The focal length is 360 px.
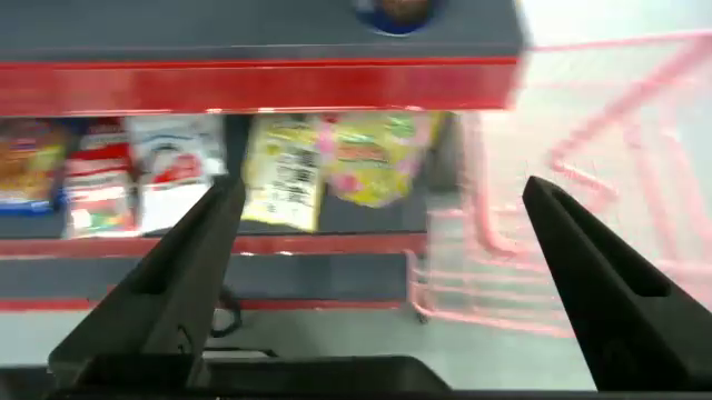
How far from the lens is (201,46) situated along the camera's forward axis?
10.09 inches

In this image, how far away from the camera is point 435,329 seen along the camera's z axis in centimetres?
110.8

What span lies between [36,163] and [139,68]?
590mm

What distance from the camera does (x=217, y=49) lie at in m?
0.26

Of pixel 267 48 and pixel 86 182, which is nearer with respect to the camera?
pixel 267 48

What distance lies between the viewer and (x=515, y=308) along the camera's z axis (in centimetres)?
110.4

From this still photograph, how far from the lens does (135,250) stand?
2.178 feet

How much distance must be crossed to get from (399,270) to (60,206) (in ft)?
2.50

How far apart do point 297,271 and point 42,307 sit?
2.382ft

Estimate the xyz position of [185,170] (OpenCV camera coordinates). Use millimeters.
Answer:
(-295, -54, 642)

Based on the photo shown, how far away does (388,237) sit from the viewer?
0.64 m

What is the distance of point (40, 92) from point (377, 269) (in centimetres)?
84.0

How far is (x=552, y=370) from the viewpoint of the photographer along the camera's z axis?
106.7 cm

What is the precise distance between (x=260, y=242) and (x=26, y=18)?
43.7cm

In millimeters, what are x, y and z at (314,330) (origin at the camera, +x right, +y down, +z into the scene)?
(-116, 394, 1104)

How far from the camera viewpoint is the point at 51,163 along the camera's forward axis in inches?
26.22

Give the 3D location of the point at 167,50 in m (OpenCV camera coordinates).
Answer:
(-0.131, -0.107, 0.256)

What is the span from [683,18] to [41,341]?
2.69 metres

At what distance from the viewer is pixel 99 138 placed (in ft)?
2.28

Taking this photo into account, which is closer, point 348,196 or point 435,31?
point 435,31
